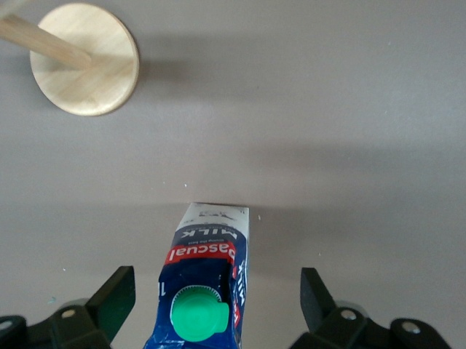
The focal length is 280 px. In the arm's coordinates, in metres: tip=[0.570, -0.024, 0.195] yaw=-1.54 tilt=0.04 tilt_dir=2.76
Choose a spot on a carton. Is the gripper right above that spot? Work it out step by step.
Carton: at (203, 290)
Where the gripper would land: (220, 268)
Offset right in the image ≈ -0.009 m
Offset up in the image ≈ -0.008 m
Image right, in the arm's axes = (cos(yaw), sin(yaw)) = (cos(-1.54), sin(-1.54)) = (0.031, -1.000)
Image up, in the arm's axes = (-sin(yaw), cos(yaw)) = (1.000, 0.031)
Move = offset right · image right + offset up · image up = -0.009 · (0.031, -1.000) + (-0.008) · (1.000, 0.031) = (-0.008, 0.009) m
Target = tip + move = (0.570, -0.024) + (-0.008, 0.009) = (0.562, -0.015) m
Distance to move = √((-0.008)² + 0.009²) = 0.012 m
Lined up (within 0.02 m)? 0.012 < 0.02, so yes
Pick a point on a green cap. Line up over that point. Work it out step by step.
Green cap: at (194, 318)
Where the gripper would land: (220, 268)
Offset right in the image ≈ -0.015 m
Offset up in the image ≈ -0.024 m
Image right, in the arm's axes = (cos(yaw), sin(yaw)) = (cos(-1.54), sin(-1.54)) = (0.031, -1.000)
Image up, in the arm's axes = (-sin(yaw), cos(yaw)) = (1.000, 0.031)
Move = offset right · image right + offset up · image up = -0.015 · (0.031, -1.000) + (-0.024) · (1.000, 0.031) = (-0.024, 0.014) m
Target = tip + move = (0.570, -0.024) + (-0.024, 0.014) = (0.546, -0.010) m
Distance to move = √((-0.024)² + 0.014²) = 0.028 m
Lined up before the move (within 0.02 m)? 0.028 ≥ 0.02, so no
